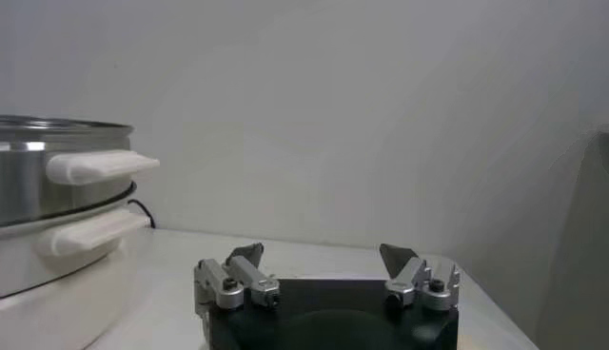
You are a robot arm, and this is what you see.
So how far away from us is pixel (469, 213) in this picture? -> About 0.607 m
Pixel (469, 213) and pixel (104, 175): distance? -> About 0.599 m
Range to pixel (521, 91)? -> About 0.562 m
Which object lies further away from the lens, pixel (104, 175) or pixel (418, 310)? -> Pixel (104, 175)
i need the depth for pixel (187, 151) -> About 0.628 m
Report the depth value at pixel (418, 48). -> About 0.560 m
How far is pixel (391, 155) from where the picture was taken? -> About 0.598 m
Estimate the true distance between pixel (187, 151) and pixel (418, 48). -> About 0.476 m
